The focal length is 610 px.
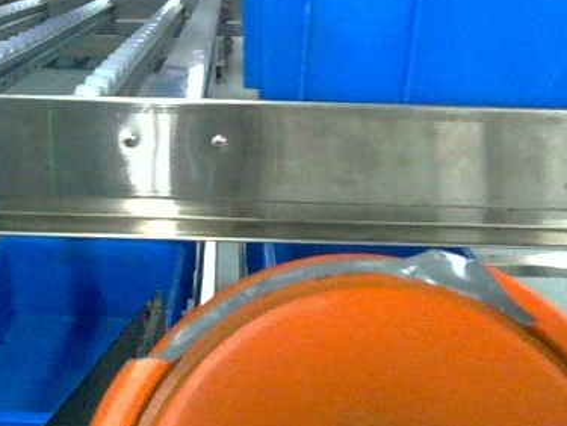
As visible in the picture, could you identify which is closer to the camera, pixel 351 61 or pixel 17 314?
pixel 351 61

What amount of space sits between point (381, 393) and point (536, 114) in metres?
0.334

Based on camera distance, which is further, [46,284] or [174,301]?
[46,284]

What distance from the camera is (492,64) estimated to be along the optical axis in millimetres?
385

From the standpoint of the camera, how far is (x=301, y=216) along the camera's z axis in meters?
0.409

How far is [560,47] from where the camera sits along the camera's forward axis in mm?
384

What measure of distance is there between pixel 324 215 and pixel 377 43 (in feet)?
0.377

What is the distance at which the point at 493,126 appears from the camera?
38.4 cm

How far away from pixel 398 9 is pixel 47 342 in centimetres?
85.9

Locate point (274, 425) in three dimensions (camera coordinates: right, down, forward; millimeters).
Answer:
(-1, 30, 87)

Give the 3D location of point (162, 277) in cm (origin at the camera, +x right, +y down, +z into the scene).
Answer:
(-21.0, 11.1, 104.3)

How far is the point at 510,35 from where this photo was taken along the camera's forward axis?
1.238ft

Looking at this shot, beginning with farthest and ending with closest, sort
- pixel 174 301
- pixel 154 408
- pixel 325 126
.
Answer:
1. pixel 174 301
2. pixel 325 126
3. pixel 154 408

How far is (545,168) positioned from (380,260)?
1.119 feet

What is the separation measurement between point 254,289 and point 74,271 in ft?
3.305

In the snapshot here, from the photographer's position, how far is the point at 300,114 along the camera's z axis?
0.371 meters

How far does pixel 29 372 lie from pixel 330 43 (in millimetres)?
787

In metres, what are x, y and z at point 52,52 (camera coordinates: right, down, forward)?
(-0.316, -0.221, 0.794)

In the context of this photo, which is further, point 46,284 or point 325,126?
point 46,284

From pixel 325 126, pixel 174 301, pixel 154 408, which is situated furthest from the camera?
pixel 174 301

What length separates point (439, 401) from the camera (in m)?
0.091

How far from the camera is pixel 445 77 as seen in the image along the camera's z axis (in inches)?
15.25

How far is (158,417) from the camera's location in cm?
8.1
